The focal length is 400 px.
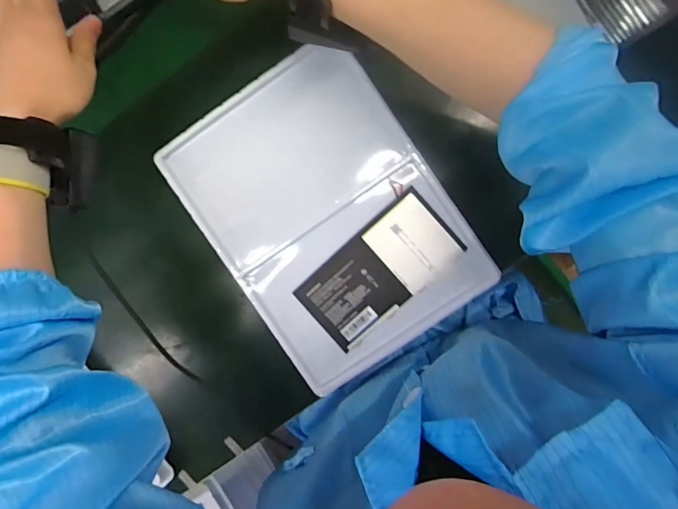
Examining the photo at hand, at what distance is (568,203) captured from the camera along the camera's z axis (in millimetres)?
234

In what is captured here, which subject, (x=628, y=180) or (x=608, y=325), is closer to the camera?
(x=628, y=180)

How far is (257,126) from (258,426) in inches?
13.34

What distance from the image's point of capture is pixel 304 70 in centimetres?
42.9

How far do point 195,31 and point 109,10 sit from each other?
0.093m

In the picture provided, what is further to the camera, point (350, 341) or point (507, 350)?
point (350, 341)

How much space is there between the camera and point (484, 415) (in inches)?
10.09

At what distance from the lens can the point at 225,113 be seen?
1.417 feet

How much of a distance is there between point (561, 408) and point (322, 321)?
0.252 metres

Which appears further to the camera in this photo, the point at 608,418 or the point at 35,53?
the point at 35,53

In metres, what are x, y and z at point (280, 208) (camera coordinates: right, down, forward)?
(-0.065, -0.051, 0.445)

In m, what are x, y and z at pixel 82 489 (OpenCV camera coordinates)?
(-0.154, 0.142, 0.244)

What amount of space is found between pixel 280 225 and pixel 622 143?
0.317 m

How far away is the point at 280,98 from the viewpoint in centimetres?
43.1

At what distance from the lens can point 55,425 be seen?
0.274m

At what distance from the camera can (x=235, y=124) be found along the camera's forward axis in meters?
0.434

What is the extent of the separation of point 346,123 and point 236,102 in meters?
0.121

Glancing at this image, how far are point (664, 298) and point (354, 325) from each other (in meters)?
0.285

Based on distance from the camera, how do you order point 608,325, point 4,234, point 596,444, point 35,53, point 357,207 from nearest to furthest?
point 596,444 < point 608,325 < point 4,234 < point 35,53 < point 357,207

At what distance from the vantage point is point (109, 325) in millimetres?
487

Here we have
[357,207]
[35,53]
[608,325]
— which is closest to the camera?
[608,325]

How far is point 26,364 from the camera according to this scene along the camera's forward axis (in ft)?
0.872

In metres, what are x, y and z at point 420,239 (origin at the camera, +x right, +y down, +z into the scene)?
(0.089, -0.016, 0.431)
